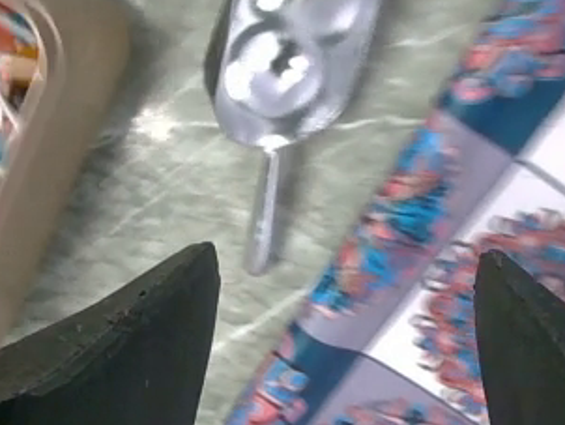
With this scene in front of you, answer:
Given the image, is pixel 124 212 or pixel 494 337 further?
pixel 124 212

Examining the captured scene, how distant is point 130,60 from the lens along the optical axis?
31.9cm

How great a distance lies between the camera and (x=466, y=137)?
298 mm

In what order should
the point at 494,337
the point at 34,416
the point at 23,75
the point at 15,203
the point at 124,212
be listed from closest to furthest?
the point at 34,416 → the point at 494,337 → the point at 15,203 → the point at 23,75 → the point at 124,212

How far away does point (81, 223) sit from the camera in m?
0.349

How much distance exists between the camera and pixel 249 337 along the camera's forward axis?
0.358 metres

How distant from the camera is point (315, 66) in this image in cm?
27.3

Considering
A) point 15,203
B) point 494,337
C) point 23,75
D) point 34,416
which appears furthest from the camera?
point 23,75

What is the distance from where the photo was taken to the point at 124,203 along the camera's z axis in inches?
13.48

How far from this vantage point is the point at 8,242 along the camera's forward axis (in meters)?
0.296

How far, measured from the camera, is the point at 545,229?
31.7cm

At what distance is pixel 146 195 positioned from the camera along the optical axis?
1.115 feet

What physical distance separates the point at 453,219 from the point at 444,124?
4.6cm

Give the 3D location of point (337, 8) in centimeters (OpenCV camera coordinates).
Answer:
(2.0, -7.3, 26.2)

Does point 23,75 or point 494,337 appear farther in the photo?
point 23,75

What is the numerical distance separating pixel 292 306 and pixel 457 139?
11.2cm

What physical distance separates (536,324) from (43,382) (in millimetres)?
62

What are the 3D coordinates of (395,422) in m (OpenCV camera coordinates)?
(0.056, 0.102, 0.360)

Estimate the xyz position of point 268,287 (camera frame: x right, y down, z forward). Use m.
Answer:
(-0.006, 0.034, 0.347)

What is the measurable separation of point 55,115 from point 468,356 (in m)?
0.210

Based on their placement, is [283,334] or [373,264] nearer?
[373,264]

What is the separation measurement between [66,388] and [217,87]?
21.1 centimetres

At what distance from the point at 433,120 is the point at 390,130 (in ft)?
0.076
